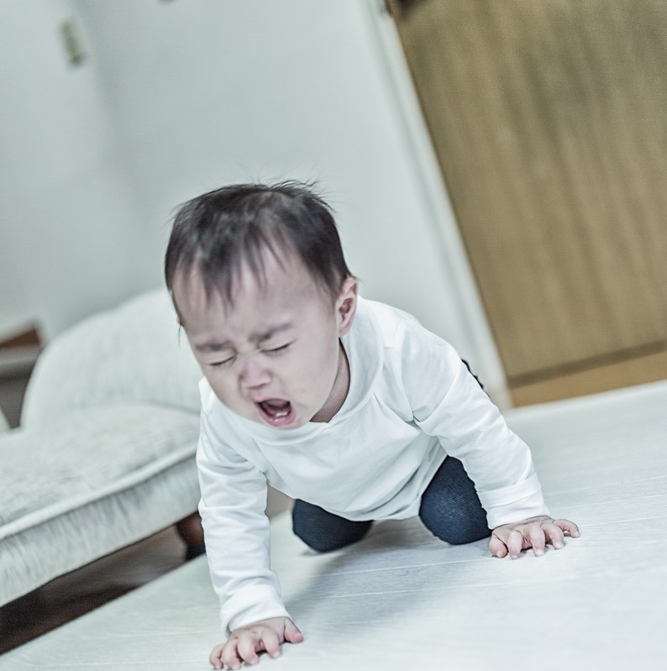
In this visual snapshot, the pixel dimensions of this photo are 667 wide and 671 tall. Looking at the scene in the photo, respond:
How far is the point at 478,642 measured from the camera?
0.68 m

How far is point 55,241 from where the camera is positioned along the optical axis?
2.89 m

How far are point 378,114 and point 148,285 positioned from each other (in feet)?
3.30

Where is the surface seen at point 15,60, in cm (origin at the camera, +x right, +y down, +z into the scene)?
(-108, -94, 276)

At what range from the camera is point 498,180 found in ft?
6.92

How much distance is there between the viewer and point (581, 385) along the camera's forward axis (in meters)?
1.90

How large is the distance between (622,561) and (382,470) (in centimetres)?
32

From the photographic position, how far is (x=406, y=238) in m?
2.23

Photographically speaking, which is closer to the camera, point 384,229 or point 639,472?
point 639,472

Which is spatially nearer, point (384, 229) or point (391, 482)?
point (391, 482)

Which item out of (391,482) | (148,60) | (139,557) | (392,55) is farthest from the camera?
(148,60)

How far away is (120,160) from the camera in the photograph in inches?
107

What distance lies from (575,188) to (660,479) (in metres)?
1.18

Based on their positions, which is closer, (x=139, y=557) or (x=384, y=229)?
(x=139, y=557)

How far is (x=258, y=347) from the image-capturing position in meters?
0.75

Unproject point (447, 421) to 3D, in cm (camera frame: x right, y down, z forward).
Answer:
(13, 10, 90)

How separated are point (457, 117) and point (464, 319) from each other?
1.78 feet

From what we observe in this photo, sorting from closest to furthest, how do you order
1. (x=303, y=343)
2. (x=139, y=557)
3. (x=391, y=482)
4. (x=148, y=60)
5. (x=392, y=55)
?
(x=303, y=343), (x=391, y=482), (x=139, y=557), (x=392, y=55), (x=148, y=60)

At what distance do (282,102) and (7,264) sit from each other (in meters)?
1.36

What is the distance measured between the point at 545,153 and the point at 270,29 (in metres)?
0.87

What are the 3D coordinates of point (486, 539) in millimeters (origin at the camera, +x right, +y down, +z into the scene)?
(186, 248, 982)

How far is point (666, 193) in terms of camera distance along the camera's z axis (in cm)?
187

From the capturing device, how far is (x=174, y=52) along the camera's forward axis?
8.21 feet
